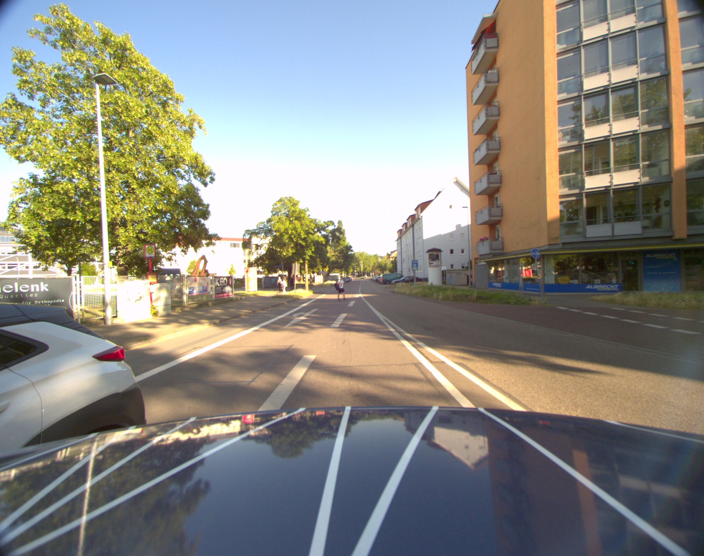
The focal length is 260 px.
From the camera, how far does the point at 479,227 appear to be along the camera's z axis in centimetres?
2566

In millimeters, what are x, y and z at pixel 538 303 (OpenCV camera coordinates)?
(9044, 1238, 12696)

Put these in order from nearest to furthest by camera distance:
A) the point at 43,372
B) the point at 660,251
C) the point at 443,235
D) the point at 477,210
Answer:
the point at 43,372
the point at 660,251
the point at 477,210
the point at 443,235

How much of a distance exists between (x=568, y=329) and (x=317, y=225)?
20903mm

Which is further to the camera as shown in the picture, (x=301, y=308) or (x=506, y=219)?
(x=506, y=219)

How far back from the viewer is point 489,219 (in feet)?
70.8

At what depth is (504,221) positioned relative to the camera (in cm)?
2118

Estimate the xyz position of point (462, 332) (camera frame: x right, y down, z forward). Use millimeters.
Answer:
(3242, 1624, 7699)

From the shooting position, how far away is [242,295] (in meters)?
22.8

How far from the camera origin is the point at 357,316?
10.9m

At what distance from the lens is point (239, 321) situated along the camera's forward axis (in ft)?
36.6

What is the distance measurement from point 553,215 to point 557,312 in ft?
24.7

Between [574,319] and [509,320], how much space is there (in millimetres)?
2075

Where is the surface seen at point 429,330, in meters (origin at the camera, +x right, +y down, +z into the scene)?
(2.38, 1.64, 8.00)

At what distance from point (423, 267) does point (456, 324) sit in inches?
1573

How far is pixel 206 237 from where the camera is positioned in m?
14.9

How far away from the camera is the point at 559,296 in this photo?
16.1 meters

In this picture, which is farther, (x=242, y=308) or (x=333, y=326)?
(x=242, y=308)

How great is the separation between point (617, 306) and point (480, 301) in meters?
5.57

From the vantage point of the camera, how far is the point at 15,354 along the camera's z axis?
1.35m

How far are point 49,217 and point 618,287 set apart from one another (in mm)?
27684

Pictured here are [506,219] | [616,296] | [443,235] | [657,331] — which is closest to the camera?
[657,331]

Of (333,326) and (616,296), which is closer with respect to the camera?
(333,326)
